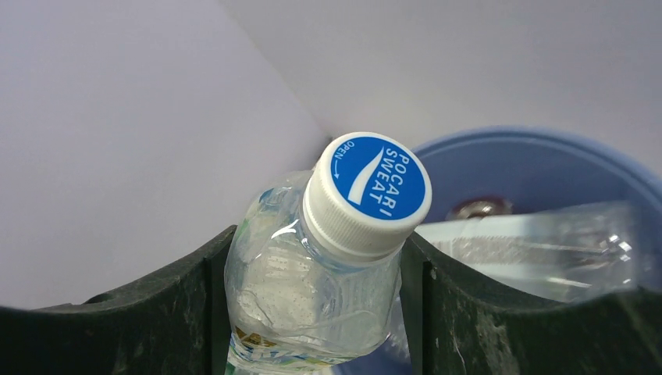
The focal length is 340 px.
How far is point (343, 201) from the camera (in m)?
0.083
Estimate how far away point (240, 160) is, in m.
0.772
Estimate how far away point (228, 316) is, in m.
0.117
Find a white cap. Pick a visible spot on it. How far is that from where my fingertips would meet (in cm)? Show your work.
Where the fingertips would meet: pixel (317, 231), depth: about 14.9 cm
White cap: pixel (368, 189), depth: about 8.7 cm
Ahead = object depth - fingertip depth = 8.7 - 14.9 = -6.2 cm
Right of the fingertips: about 1.6 cm
Down from the fingertips: about -1.8 cm
Straight-line distance = sqrt(ahead^2 + right^2 + down^2) = sqrt((-6.2)^2 + 1.6^2 + (-1.8)^2) = 6.7 cm
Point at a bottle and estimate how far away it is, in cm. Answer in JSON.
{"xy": [332, 220], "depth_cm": 8.6}
